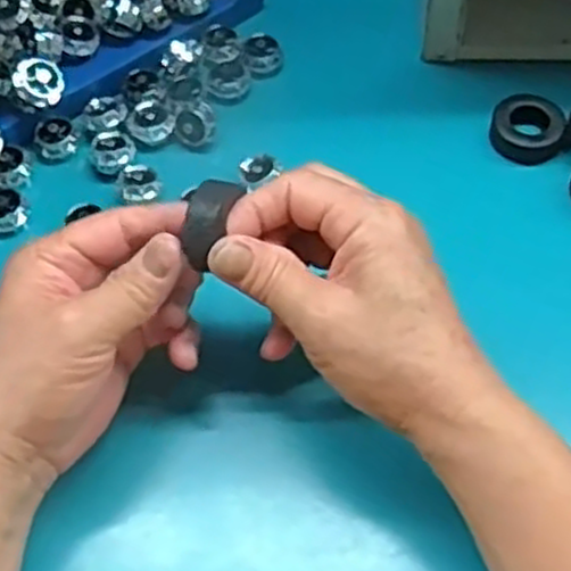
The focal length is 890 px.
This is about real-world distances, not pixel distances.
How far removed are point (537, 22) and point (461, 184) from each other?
0.412ft

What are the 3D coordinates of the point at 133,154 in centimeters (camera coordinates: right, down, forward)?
(-8.3, -7.1, 47.6)

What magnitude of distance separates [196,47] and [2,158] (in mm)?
131

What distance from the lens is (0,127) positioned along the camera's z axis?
47.2cm

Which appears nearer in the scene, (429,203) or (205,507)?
(205,507)

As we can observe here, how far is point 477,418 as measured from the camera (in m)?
0.32

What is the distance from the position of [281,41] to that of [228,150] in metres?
0.09

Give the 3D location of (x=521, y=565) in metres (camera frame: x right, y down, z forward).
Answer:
(0.081, 0.096, 0.313)

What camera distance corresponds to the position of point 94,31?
19.84 inches

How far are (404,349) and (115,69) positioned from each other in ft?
0.89

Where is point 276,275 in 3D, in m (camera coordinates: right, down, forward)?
(-0.003, -0.004, 0.342)

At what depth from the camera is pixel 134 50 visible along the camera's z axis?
508 mm

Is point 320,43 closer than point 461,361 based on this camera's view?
No

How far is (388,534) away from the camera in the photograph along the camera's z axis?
1.218 ft

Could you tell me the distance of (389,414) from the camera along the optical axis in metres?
0.33

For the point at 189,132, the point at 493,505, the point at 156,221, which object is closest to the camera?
the point at 493,505

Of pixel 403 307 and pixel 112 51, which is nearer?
pixel 403 307

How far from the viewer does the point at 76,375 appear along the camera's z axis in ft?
1.10

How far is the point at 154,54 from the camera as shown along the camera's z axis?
509 millimetres

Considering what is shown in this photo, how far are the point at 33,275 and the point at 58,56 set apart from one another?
198mm

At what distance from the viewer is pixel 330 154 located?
0.50 meters

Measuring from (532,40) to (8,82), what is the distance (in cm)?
30.4

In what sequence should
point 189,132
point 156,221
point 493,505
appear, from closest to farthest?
1. point 493,505
2. point 156,221
3. point 189,132
